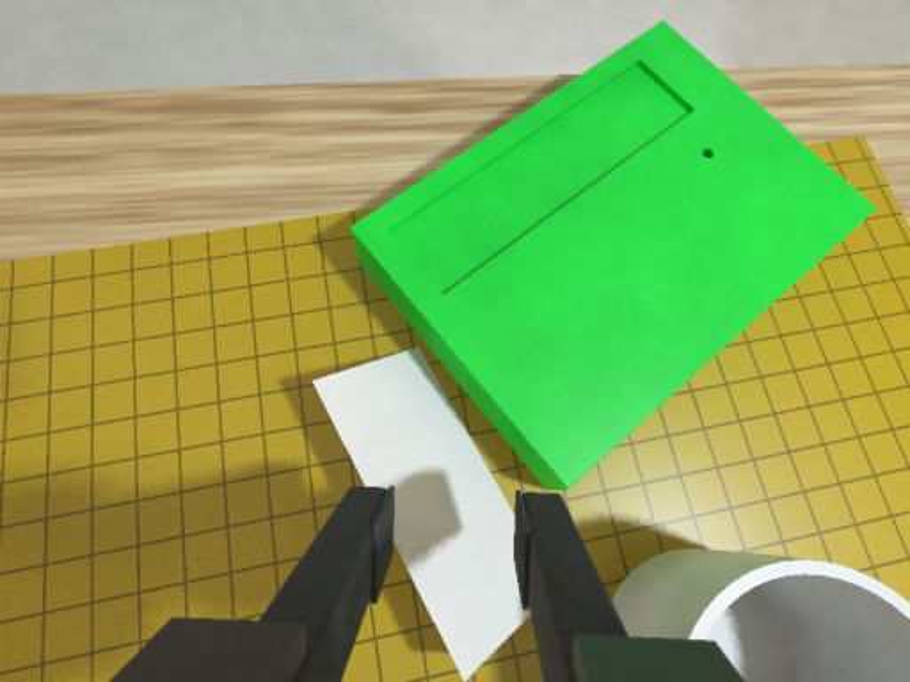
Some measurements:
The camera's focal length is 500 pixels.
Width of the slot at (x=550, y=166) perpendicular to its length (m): 0.041 meters
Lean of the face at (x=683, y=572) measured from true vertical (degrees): 3°
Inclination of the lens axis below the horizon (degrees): 73°
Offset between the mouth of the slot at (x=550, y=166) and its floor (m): 0.004 meters
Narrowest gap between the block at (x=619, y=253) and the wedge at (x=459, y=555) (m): 0.004 meters
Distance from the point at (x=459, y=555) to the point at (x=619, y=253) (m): 0.152 meters
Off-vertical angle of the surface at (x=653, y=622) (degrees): 3°
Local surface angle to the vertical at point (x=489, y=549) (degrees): 57°
